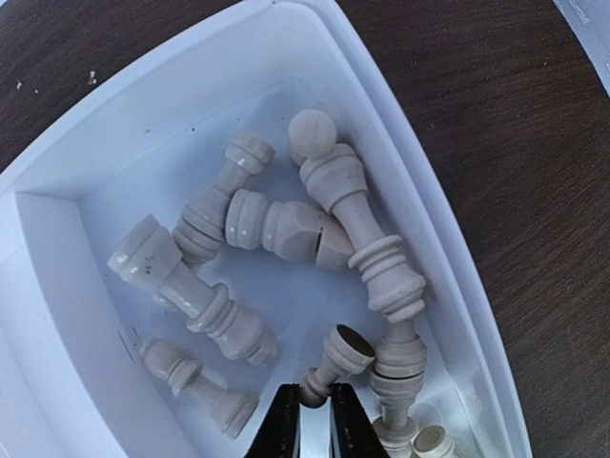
Prompt: How much distance separates the camera from pixel x=85, y=163?
1: 0.084 metres 2: 0.056 metres
Response: 1

Prompt: Let me know the depth of pixel x=536, y=100.
1: 0.189 metres 2: 0.103 metres
Response: 2

Prompt: At what distance from the camera does pixel x=139, y=86 appear?
1: 0.147 metres 2: 0.068 metres 3: 0.317 metres
Response: 2

